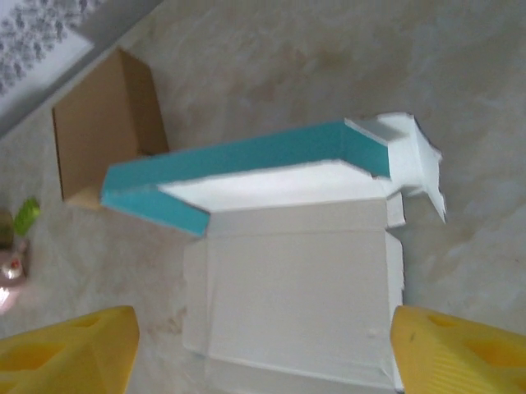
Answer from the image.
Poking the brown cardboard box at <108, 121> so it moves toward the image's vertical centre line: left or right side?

left

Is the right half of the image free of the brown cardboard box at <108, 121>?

yes

